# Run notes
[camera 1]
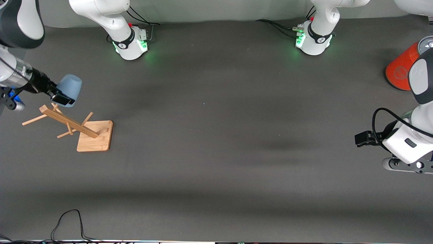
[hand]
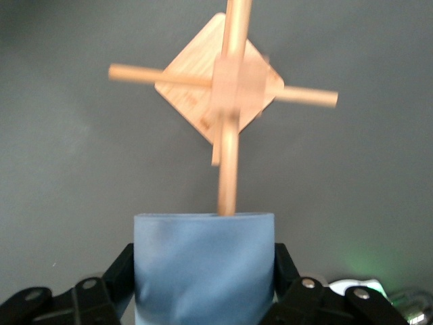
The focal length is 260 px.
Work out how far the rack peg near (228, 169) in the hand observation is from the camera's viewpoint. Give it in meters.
0.135 metres.
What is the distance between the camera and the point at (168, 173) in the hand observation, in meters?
0.483 metres.
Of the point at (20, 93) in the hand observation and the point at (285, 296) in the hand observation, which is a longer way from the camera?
The point at (20, 93) in the hand observation.
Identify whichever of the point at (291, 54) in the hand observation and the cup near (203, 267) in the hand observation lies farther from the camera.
The point at (291, 54) in the hand observation.
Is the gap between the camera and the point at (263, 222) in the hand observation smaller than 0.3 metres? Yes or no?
Yes.
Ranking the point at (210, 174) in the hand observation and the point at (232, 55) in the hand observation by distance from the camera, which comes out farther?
The point at (210, 174) in the hand observation.
